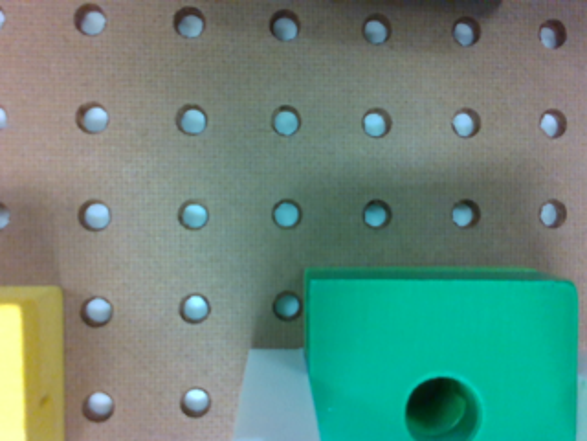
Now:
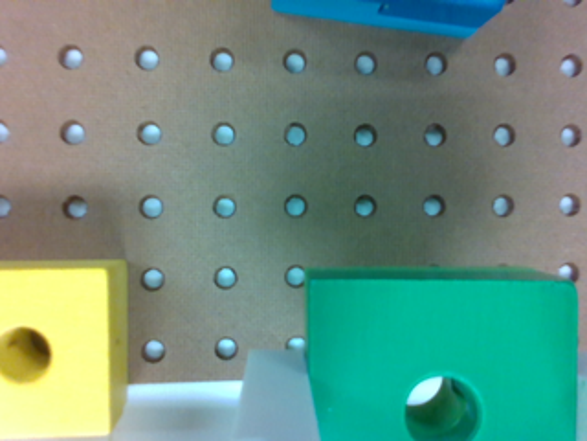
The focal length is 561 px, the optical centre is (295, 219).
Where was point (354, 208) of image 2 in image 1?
[363, 217]
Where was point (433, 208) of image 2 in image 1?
[464, 217]
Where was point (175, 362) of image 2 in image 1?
[127, 422]
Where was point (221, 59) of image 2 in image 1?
[188, 22]
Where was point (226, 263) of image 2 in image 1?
[196, 289]
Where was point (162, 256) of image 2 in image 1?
[109, 280]
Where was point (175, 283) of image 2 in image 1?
[127, 317]
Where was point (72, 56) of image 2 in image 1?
out of view
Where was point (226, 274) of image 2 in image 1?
[196, 304]
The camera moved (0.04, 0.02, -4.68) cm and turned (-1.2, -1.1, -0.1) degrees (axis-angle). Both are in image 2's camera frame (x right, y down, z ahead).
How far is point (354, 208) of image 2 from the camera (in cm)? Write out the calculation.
Same point in image 1: (363, 217)
Lens distortion: small
With the camera's turn undone = (363, 217) rotated by (1.2, 1.1, 0.1) degrees = (374, 205)
Shift in x = 374 - 354 = 20 px
Pixels from centre = 374 - 295 = 79 px
Depth = (focal length · move right - pixels from centre · move ahead) / shift = (561 · 0.04 - 79 · (-4.68)) / 20 = (22.44 - (-369.72)) / 20 = 392.16 / 20 = 19.6 cm
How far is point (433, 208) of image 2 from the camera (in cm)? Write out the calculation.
Same point in image 1: (464, 217)
Lens distortion: small
With the camera's turn undone = (464, 217) rotated by (1.2, 1.1, 0.1) degrees = (476, 206)
Shift in x = 476 - 433 = 43 px
Pixels from centre = 476 - 295 = 181 px
Depth = (focal length · move right - pixels from centre · move ahead) / shift = (561 · 0.04 - 181 · (-4.68)) / 43 = (22.44 - (-847.08)) / 43 = 869.52 / 43 = 20.2 cm
